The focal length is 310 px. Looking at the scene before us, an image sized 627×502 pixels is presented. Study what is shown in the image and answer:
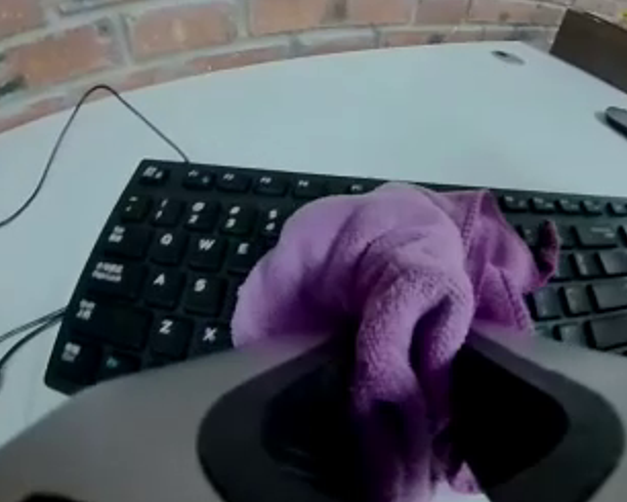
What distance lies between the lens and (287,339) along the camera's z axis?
0.108 metres

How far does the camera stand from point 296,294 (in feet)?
0.387

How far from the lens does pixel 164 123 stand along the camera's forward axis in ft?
0.813

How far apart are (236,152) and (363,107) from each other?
120 millimetres

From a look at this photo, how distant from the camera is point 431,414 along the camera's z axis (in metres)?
0.098

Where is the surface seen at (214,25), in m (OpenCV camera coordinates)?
(-0.114, -0.215, 0.263)

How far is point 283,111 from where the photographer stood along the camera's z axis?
0.831ft

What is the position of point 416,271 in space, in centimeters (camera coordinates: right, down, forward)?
(3.2, 0.7, 9.5)

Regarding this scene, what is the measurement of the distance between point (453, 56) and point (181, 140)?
366 mm

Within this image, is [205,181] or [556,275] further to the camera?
[205,181]

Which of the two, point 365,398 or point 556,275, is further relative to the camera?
point 556,275

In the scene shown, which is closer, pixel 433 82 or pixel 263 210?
pixel 263 210

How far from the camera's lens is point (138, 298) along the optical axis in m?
0.134

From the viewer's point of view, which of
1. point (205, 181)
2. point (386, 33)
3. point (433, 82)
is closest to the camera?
point (205, 181)

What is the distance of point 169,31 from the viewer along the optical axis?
252mm

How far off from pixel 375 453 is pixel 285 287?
2.58 inches

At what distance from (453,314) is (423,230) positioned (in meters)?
0.031

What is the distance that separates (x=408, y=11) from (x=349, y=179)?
344mm

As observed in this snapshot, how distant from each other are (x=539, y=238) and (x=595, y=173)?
15.7cm

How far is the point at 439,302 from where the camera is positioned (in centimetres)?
9.3

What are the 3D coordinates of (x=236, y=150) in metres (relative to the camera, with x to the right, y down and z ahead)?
(-0.059, -0.071, 0.225)

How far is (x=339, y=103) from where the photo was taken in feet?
0.856

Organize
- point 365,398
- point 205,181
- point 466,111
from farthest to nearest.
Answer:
point 466,111 > point 205,181 > point 365,398
